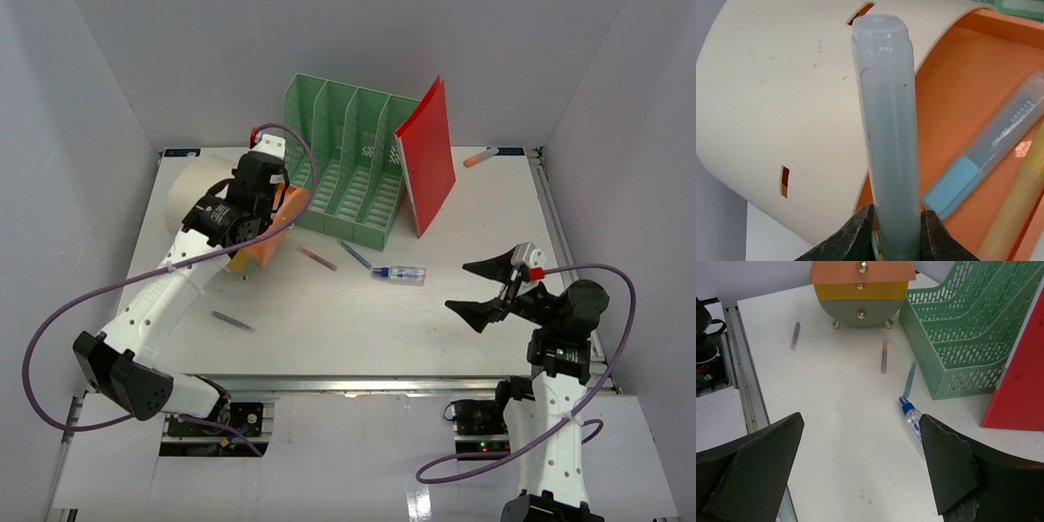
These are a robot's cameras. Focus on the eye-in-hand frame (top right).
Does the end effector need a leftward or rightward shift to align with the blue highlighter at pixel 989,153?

Right.

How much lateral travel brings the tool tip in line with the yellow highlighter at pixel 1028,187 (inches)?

2.9 inches right.

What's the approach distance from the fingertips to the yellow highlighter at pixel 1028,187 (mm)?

41 millimeters.

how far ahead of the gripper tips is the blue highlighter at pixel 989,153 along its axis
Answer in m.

0.072 meters.

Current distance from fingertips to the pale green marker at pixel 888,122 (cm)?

6.1 centimeters.

